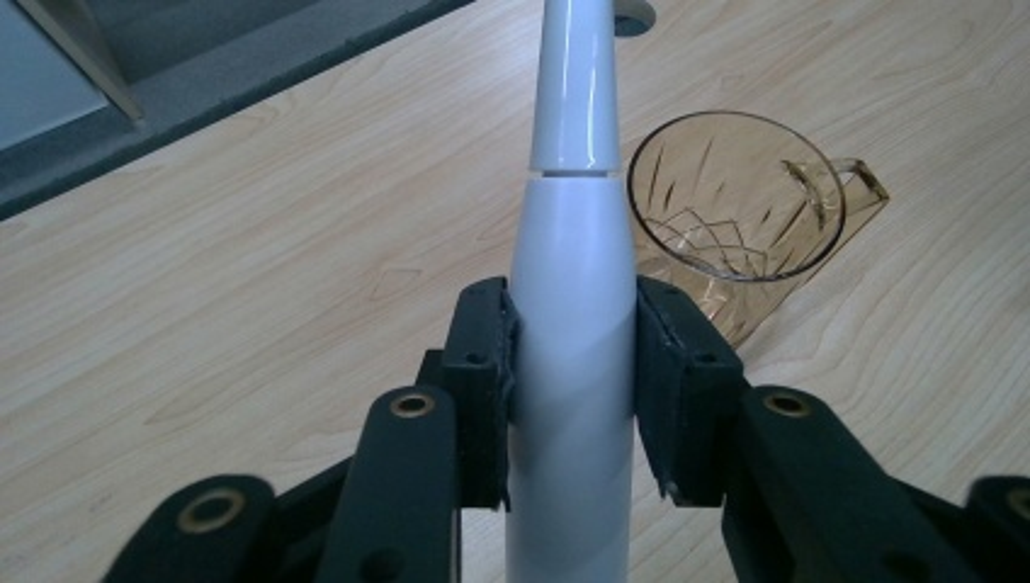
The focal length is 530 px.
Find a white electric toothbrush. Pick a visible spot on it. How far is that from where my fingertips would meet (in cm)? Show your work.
Where the fingertips would meet: at (560, 326), depth: about 11.4 cm
White electric toothbrush: at (574, 278), depth: about 8.9 cm
Forward = object depth - fingertip depth = 8.9 - 11.4 = -2.5 cm
Right of the fingertips: about 0.0 cm
Down from the fingertips: about -1.0 cm
Straight-line distance = sqrt(forward^2 + right^2 + down^2) = sqrt((-2.5)^2 + 0.0^2 + (-1.0)^2) = 2.7 cm
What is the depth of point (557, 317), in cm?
9.0
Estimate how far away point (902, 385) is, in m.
0.253
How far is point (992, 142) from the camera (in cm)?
31.9
